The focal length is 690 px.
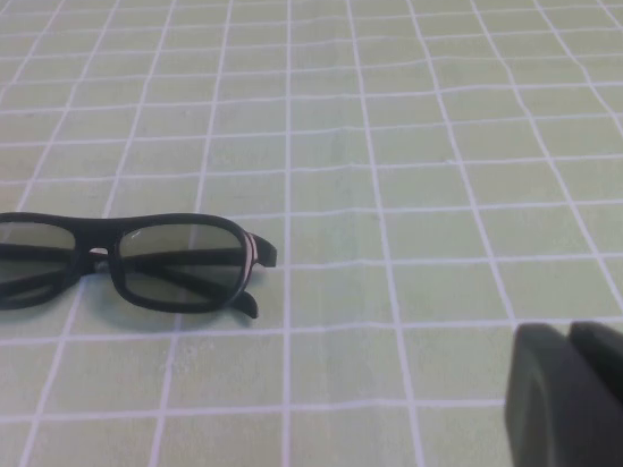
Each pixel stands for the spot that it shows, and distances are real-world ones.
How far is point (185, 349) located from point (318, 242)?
93mm

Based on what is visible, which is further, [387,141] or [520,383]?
[387,141]

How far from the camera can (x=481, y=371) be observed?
0.287 meters

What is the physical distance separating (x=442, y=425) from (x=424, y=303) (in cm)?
6.7

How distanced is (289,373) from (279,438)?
0.105ft

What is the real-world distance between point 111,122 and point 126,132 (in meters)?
0.018

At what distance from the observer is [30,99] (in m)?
0.494

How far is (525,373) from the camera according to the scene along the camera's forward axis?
0.354 feet

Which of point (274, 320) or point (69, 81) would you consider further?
point (69, 81)

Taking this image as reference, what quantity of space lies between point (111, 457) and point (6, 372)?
7.0cm

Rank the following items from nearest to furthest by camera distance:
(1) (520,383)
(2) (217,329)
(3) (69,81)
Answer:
(1) (520,383)
(2) (217,329)
(3) (69,81)

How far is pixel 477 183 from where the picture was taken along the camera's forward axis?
0.392 metres

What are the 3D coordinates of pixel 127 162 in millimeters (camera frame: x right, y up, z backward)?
(-113, 44, -424)

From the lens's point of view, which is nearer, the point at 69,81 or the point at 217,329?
the point at 217,329

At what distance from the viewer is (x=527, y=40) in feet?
1.751

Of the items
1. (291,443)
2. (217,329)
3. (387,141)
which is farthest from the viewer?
(387,141)

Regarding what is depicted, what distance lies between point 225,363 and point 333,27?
0.359m

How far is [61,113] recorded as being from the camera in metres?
0.476

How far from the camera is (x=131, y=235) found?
34.5 cm

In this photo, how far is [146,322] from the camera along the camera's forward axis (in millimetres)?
316

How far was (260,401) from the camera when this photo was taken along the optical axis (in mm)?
279

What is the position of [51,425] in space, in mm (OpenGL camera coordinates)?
(-104, -77, -274)

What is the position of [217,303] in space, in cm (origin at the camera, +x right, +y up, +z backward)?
(-4.4, -3.3, -32.1)
